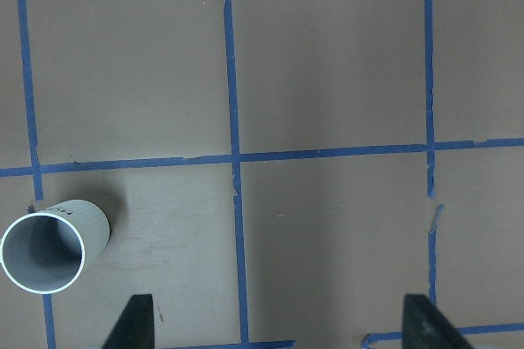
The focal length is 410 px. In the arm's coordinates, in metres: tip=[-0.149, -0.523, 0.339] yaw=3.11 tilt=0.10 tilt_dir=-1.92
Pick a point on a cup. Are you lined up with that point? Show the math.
Cup: pixel (43, 251)
Going straight down, the gripper lands at: (248, 199)
Offset right in the image: about -0.237 m
Offset up in the image: about -0.053 m
Image right, in the arm's axes = (cos(yaw), sin(yaw)) = (cos(3.11), sin(3.11)) = (-1.000, 0.032)
Image up, in the arm's axes = (-sin(yaw), cos(yaw)) = (-0.032, -1.000)
Move = offset right * image right + offset up * image up = -0.237 * (-1.000, 0.032) + (-0.053) * (-0.032, -1.000) = (0.239, 0.045) m
New position = tip + move = (-0.149, -0.523) + (0.239, 0.045) = (0.090, -0.478) m
Length of the move = sqrt(0.239^2 + 0.045^2) = 0.243 m
Lined up (within 0.02 m)? 0.243 >= 0.02, so no
